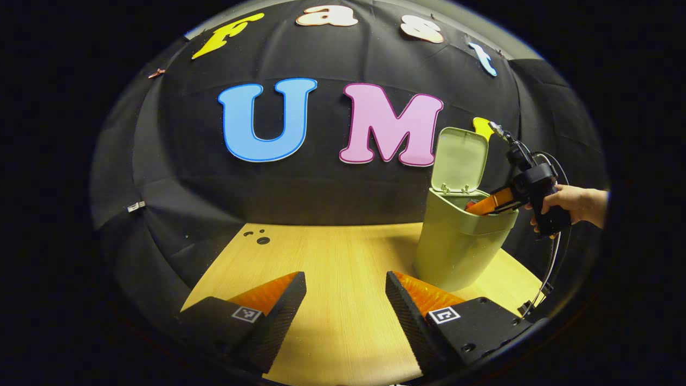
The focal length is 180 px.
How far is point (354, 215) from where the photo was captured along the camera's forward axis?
0.676m

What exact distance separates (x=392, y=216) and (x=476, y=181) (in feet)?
1.217

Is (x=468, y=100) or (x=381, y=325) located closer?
(x=381, y=325)

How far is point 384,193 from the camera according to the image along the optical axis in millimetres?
633

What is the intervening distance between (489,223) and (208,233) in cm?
102.4

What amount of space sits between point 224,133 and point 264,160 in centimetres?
18.6

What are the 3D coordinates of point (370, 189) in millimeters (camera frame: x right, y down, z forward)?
(99, -15, 621)

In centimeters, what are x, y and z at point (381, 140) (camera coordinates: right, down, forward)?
(12.4, -19.5, 53.5)

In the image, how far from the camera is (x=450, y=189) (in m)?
0.432

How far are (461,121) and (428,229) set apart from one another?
49.7 cm

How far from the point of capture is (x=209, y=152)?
47.0 centimetres

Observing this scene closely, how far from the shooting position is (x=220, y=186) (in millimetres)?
546

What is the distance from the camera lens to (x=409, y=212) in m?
0.676

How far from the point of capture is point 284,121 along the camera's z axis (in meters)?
0.466

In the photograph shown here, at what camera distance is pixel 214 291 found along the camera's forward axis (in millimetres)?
310

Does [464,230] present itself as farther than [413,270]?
No

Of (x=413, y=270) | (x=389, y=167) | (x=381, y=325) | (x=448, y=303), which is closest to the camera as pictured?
(x=448, y=303)

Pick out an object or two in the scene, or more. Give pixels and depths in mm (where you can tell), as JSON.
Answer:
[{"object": "pale green desktop bin", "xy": [457, 246], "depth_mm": 297}, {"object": "cable", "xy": [551, 263]}, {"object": "light wooden table", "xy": [332, 252], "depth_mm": 554}]
